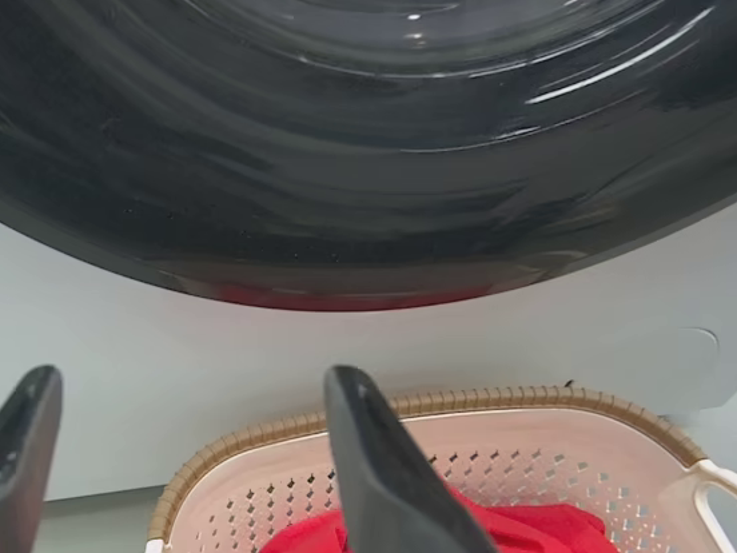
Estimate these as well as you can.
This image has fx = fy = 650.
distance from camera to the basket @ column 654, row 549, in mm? I'd say 397mm.
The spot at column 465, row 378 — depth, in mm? 466mm, roughly.
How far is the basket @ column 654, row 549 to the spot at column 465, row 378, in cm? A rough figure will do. Close to 14cm.
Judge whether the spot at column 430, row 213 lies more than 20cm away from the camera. yes
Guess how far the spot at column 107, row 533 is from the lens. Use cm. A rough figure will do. It's roughly 43cm from the lens.
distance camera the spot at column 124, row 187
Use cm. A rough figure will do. Somewhere near 26cm.
